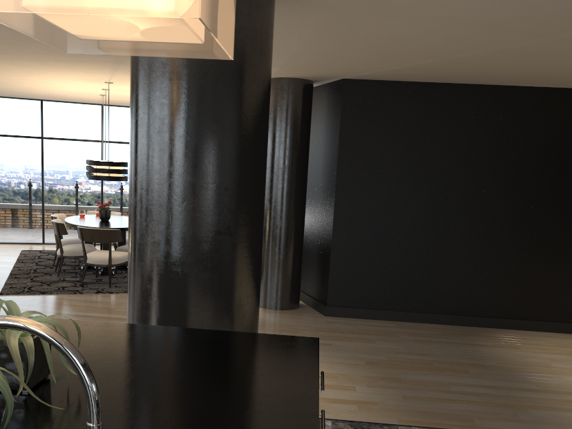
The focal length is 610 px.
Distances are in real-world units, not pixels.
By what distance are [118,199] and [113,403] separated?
10988 mm

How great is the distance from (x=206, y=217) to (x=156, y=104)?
0.65 meters

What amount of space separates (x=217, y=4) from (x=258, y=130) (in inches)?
77.2

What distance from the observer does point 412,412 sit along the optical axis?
4397 millimetres

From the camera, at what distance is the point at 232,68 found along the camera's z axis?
340 centimetres

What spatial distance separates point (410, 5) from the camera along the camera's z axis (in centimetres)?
391

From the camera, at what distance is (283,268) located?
7346mm

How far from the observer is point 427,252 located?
7.11m

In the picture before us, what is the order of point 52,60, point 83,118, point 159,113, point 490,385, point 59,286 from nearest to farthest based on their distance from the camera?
point 159,113 → point 490,385 → point 52,60 → point 59,286 → point 83,118

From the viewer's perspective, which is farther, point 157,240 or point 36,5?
point 157,240

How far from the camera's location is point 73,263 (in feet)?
31.8

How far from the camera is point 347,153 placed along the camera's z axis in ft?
23.2

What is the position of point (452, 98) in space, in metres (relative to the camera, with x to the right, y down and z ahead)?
(1.83, -1.27, 6.98)

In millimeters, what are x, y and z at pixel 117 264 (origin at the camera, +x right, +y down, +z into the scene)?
(-2269, 678, 8131)

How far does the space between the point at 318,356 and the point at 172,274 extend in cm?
145

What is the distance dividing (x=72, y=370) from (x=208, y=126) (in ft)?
6.26

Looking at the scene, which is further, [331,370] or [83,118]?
[83,118]

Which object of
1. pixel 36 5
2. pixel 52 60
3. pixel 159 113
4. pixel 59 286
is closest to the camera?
pixel 36 5

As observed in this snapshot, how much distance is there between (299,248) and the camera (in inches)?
293

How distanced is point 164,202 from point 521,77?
14.7ft

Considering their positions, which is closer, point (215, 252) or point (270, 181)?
point (215, 252)

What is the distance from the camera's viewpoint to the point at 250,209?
3.60 meters

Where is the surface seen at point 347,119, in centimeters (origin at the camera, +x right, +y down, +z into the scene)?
(69, -107, 706)
